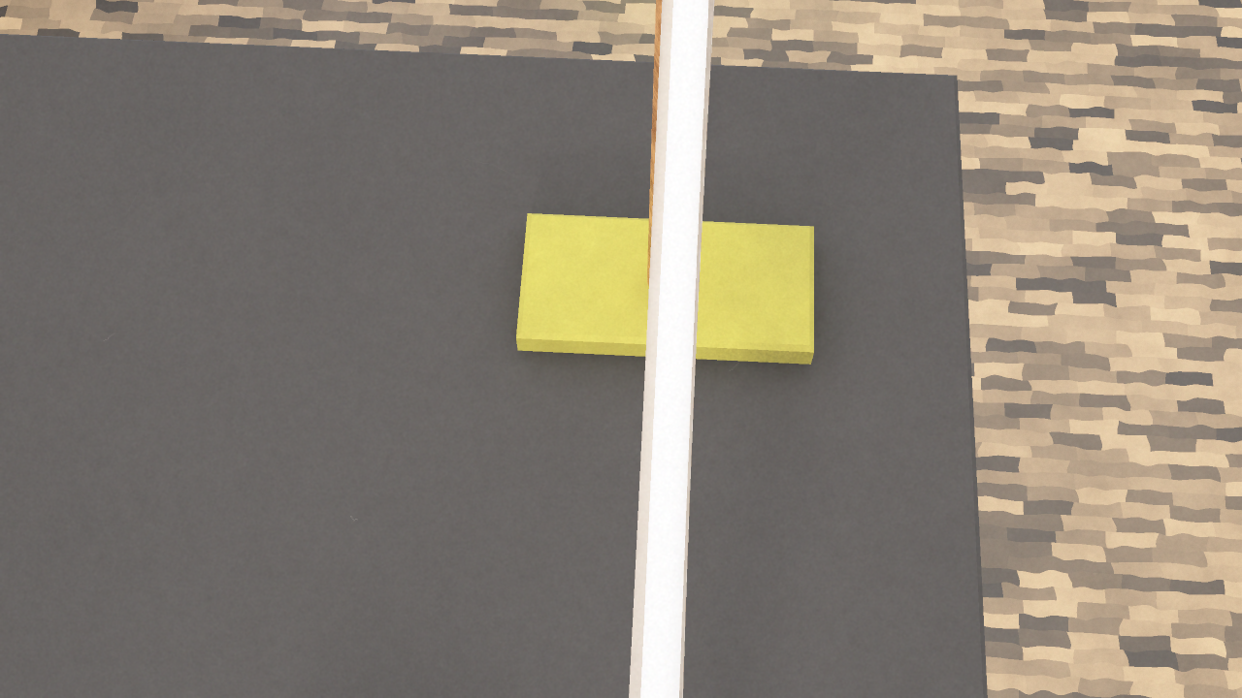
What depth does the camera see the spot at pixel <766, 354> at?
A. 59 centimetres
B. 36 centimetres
A
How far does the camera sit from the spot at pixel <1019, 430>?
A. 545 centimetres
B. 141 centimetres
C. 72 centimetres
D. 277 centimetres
B
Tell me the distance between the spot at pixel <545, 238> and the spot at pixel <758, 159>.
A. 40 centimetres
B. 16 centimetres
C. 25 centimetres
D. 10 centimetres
D
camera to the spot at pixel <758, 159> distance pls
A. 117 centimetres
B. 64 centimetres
B
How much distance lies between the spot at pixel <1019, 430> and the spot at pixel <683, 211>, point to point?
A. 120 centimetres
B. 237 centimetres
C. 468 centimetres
A
